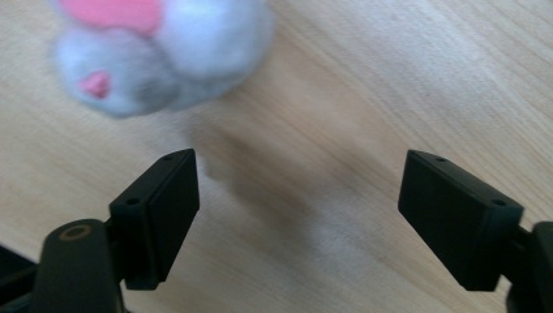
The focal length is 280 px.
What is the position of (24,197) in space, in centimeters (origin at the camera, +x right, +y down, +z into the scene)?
(-10.9, 1.8, 12.2)

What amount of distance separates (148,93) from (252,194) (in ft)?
0.190

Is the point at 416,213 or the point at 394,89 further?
the point at 394,89

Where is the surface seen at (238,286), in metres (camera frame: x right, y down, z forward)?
(-0.018, 0.062, 0.134)

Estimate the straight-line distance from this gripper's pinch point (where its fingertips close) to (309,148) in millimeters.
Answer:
12

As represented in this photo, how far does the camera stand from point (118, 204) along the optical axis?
0.204 ft

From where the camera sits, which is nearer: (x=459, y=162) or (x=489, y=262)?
(x=489, y=262)

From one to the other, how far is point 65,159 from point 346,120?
0.386 ft

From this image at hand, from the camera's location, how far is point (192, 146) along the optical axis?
0.117 m

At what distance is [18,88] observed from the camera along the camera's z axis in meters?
0.110

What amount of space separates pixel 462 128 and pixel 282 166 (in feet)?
0.248

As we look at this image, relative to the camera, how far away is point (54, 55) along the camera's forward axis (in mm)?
107

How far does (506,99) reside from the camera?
0.113 meters

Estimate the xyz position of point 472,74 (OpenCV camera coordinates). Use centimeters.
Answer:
(7.7, -3.2, 11.0)

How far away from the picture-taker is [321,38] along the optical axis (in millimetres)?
106

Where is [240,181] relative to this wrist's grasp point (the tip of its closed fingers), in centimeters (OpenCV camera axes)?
(-2.4, 0.4, 0.9)

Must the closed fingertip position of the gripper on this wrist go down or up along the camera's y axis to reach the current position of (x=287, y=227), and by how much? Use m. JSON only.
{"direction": "down", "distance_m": 0.025}

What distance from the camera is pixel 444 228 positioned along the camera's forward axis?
0.075m

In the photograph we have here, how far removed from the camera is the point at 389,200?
12.4cm

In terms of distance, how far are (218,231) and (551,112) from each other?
147mm

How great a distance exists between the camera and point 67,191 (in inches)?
4.78

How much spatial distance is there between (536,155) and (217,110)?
135mm

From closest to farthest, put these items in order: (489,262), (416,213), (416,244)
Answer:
(489,262), (416,213), (416,244)

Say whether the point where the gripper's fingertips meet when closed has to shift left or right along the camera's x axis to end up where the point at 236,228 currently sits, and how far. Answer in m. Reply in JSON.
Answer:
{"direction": "left", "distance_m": 0.026}

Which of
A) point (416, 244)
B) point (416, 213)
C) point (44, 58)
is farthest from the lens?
point (416, 244)

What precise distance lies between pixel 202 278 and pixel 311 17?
0.401 feet

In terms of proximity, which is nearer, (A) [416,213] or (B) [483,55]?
(A) [416,213]
